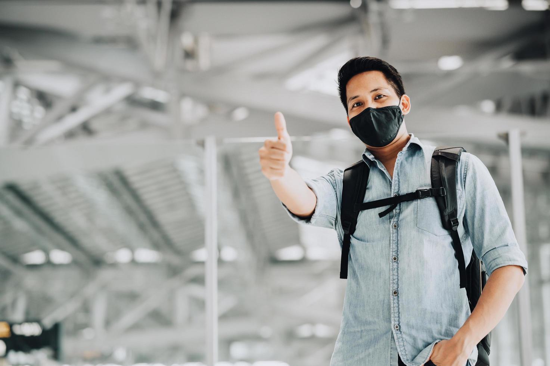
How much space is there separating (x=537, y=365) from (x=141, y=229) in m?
5.04

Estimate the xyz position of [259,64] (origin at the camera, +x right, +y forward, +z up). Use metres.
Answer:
(-0.27, 9.50, 2.08)

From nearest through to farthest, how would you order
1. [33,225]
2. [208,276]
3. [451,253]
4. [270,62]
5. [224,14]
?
[451,253] → [208,276] → [33,225] → [224,14] → [270,62]

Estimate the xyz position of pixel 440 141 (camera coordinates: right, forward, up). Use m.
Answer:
(0.81, 2.66, 0.20)

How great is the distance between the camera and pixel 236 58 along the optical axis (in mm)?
9445

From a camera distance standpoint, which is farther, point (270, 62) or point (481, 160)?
point (270, 62)

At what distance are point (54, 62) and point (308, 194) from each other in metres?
8.56

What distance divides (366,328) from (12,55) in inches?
407

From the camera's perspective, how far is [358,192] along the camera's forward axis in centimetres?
180

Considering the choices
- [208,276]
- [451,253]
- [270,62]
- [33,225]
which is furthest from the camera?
[270,62]

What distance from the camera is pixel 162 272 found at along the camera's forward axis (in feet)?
26.4

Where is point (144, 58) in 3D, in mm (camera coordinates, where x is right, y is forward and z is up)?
(-2045, 8453, 1943)

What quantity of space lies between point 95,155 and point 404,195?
2140mm

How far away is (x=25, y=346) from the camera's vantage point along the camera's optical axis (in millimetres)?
3303

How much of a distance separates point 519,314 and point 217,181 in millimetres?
1621

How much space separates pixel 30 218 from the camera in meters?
3.90

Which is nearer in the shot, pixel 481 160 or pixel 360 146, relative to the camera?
pixel 481 160

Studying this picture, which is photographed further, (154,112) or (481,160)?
(154,112)

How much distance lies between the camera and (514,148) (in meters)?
2.68

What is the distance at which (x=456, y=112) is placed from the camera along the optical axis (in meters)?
8.93

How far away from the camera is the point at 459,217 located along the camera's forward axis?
1684 mm

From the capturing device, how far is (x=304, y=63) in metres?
8.70

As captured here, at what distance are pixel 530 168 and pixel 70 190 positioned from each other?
11.0ft
